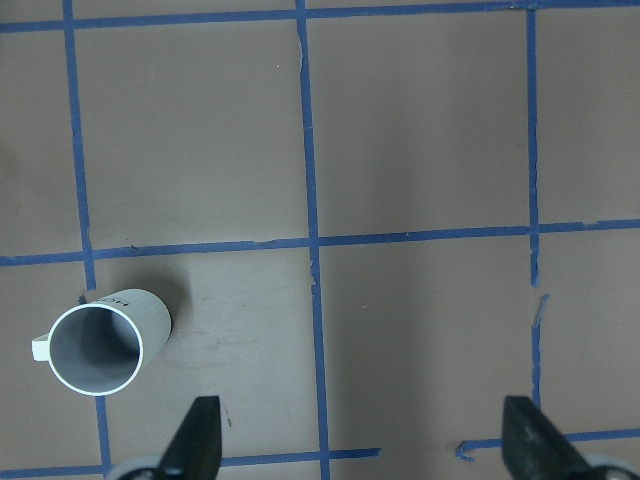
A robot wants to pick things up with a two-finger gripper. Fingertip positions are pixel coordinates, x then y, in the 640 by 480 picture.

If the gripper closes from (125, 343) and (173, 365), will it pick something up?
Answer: Yes

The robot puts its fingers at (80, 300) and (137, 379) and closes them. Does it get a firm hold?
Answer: Yes

